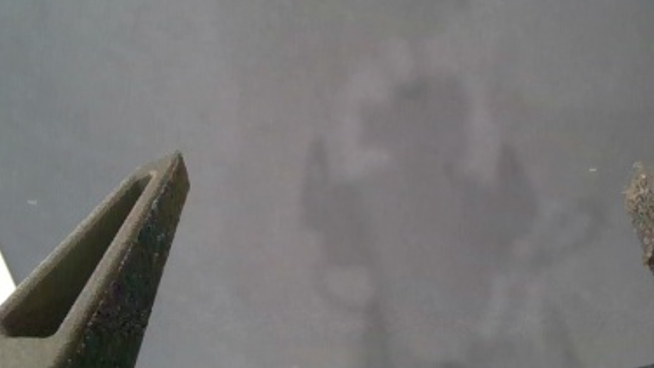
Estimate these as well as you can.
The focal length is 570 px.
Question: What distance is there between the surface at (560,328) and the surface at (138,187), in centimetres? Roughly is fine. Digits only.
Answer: 30

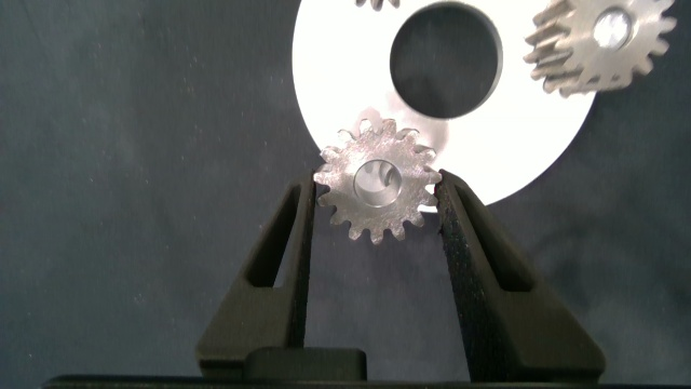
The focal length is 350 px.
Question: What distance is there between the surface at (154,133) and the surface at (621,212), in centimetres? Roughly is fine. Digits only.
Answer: 24

